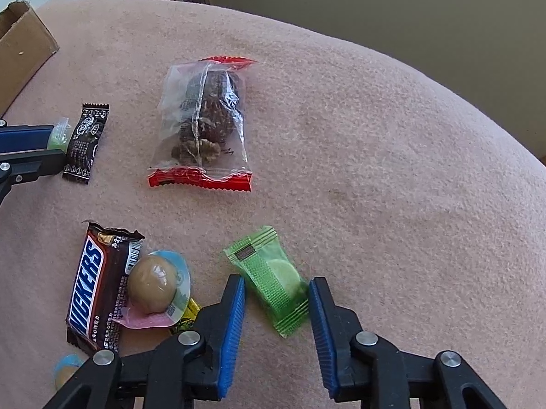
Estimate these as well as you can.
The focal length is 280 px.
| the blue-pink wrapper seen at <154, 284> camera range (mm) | 115 |
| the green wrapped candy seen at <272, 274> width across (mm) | 20 |
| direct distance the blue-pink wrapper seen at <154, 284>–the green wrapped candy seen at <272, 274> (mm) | 52 |
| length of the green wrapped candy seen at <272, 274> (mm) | 46 |
